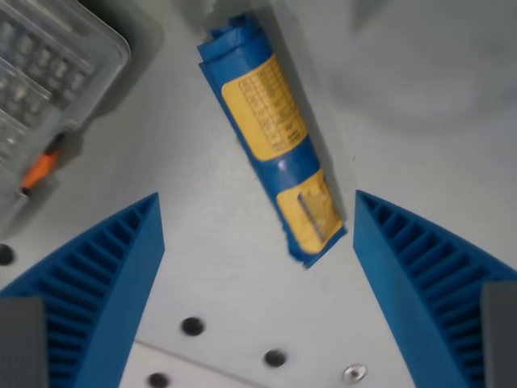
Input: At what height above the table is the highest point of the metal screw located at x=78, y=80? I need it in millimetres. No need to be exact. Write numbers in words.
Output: nineteen millimetres
